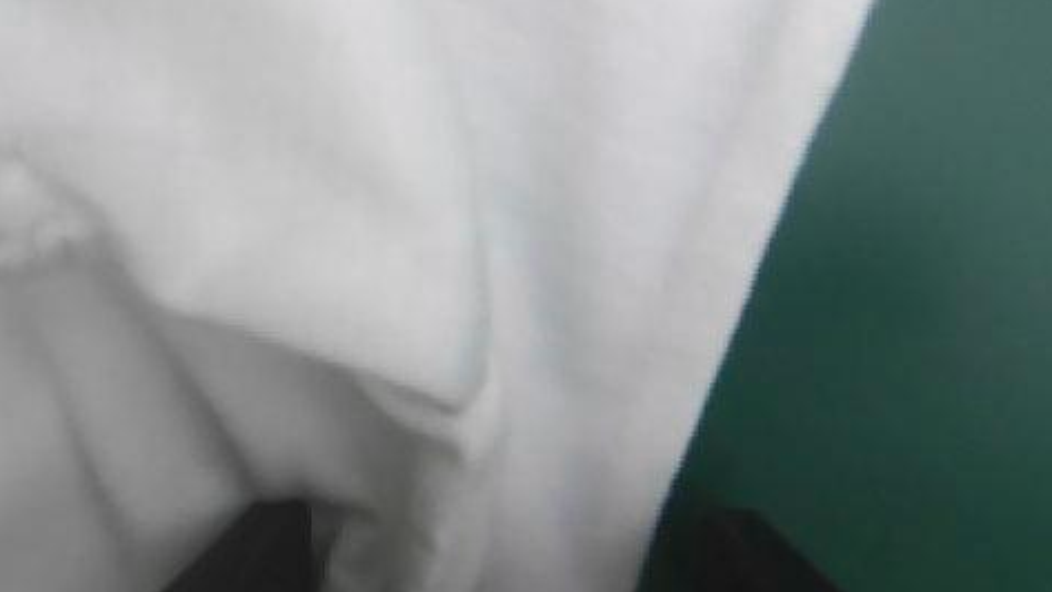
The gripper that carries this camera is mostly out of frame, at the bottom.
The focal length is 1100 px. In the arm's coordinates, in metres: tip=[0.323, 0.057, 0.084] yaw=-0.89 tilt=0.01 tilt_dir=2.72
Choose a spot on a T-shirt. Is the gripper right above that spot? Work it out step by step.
T-shirt: pixel (339, 148)
Where the gripper would land: (503, 574)
Error right in the image ≈ -0.017 m
Error up in the image ≈ 0.049 m
Image right, in the arm's axes = (cos(yaw), sin(yaw)) = (cos(-0.89), sin(-0.89)) = (0.629, -0.777)
Image up, in the arm's axes = (-sin(yaw), cos(yaw)) = (0.777, 0.629)
Move = error right · image right + error up · image up = -0.017 · (0.629, -0.777) + 0.049 · (0.777, 0.629) = (0.027, 0.044) m
Target = tip + move = (0.323, 0.057) + (0.027, 0.044) = (0.350, 0.101) m
Distance to move = √(0.027² + 0.044²) = 0.052 m
Lined up (within 0.02 m)? 0.052 ≥ 0.02, so no
